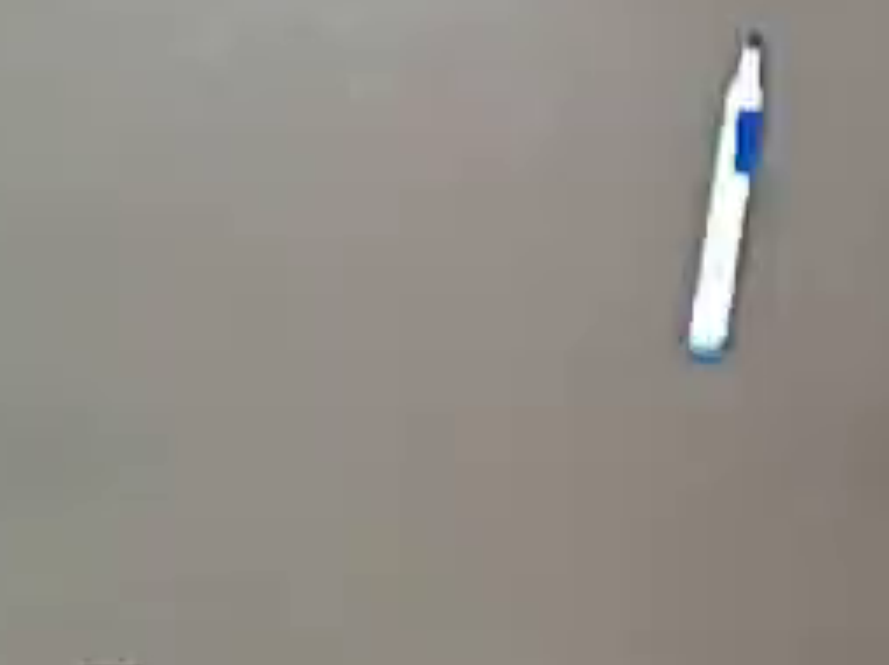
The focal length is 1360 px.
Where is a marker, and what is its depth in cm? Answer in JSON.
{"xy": [743, 99], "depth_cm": 56.1}
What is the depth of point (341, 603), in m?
0.612
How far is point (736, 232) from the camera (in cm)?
56.6
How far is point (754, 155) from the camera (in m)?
0.564
